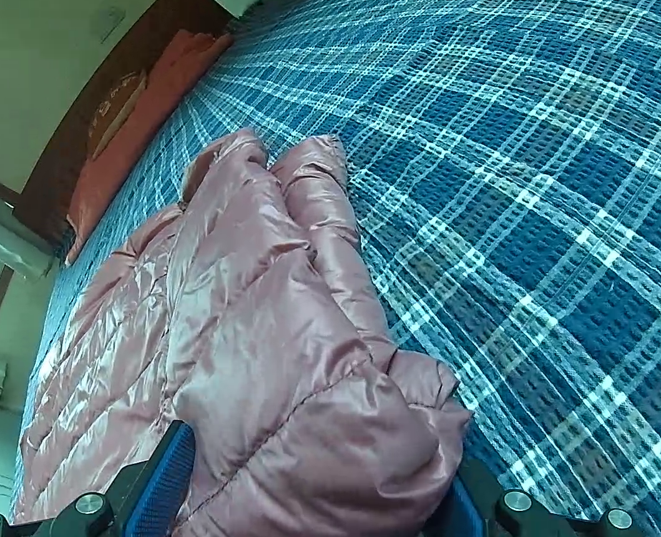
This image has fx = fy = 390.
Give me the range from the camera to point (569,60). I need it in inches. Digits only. 5.2
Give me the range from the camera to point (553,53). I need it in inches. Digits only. 5.5
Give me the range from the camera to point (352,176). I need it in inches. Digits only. 7.8
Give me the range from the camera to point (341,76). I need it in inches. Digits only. 10.9
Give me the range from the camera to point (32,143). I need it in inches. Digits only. 52.8
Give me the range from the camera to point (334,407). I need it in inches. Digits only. 3.0
